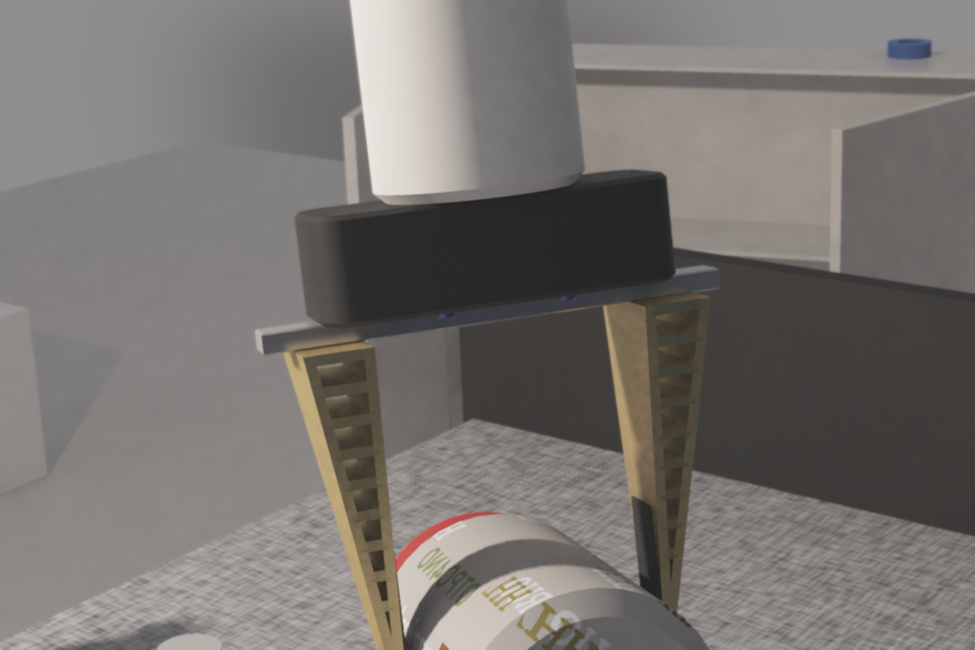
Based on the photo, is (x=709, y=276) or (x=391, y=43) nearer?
(x=391, y=43)

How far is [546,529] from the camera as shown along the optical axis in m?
0.557

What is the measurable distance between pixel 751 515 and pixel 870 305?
187 mm

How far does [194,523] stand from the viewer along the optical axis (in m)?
3.621

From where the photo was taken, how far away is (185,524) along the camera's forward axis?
11.874ft

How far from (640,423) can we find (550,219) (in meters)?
0.068

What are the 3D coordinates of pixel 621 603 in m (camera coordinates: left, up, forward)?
(-0.034, -0.071, 0.480)

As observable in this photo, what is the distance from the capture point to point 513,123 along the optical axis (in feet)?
1.598

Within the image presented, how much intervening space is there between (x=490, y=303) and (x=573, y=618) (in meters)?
0.086

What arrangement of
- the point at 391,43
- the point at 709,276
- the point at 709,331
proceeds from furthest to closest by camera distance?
the point at 709,331 > the point at 709,276 > the point at 391,43

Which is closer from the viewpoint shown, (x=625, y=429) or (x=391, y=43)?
(x=391, y=43)

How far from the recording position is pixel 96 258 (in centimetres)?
555.5

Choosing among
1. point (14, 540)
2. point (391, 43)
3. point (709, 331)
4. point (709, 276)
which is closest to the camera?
point (391, 43)

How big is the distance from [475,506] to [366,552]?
3.229ft

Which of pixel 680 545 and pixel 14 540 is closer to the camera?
pixel 680 545

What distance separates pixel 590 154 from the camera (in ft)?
8.981

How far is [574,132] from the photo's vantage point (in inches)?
19.82

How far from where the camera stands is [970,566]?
53.00 inches

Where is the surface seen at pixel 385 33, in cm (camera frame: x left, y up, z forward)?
(2.7, 7.6, 48.9)

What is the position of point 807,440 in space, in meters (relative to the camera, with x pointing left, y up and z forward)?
(-0.248, -0.090, 1.465)

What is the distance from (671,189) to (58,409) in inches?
80.23

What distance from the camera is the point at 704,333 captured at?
521 mm

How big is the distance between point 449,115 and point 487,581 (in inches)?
4.95
